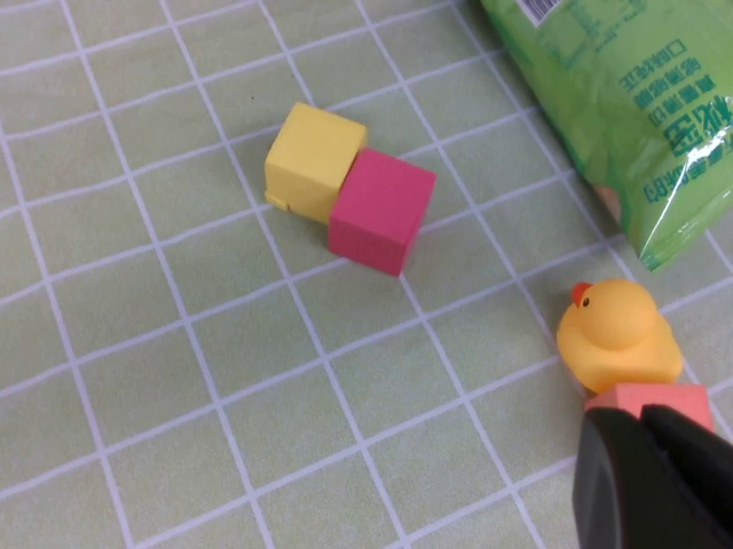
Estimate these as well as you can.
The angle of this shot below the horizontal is 65 degrees.
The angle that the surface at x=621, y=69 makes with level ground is 49 degrees.
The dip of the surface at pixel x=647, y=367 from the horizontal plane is 28 degrees.
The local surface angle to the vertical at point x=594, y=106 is 20 degrees.
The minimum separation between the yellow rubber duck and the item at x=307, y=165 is 109 mm.
